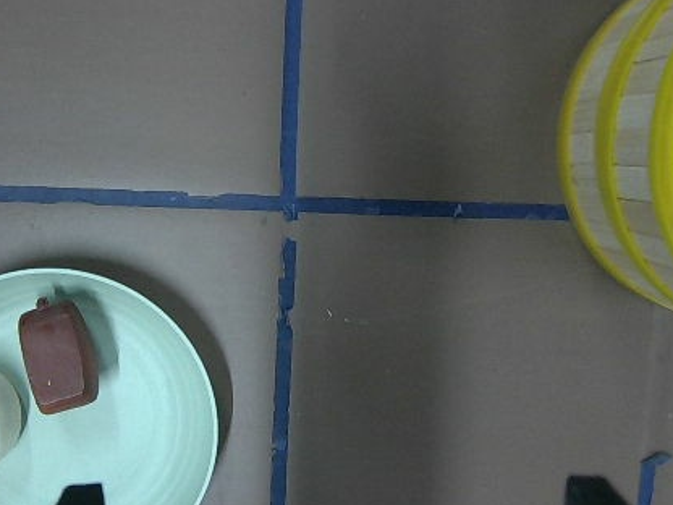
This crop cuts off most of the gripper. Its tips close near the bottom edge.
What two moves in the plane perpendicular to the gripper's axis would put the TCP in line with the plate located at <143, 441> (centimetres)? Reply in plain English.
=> The alignment correction needed for the plate located at <143, 441> in gripper coordinates is 9.7 centimetres to the left and 11.3 centimetres down.
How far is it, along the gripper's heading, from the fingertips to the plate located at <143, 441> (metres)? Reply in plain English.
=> Projected onto the approach axis, the distance from the fingertips to the plate located at <143, 441> comes to 0.312 metres.
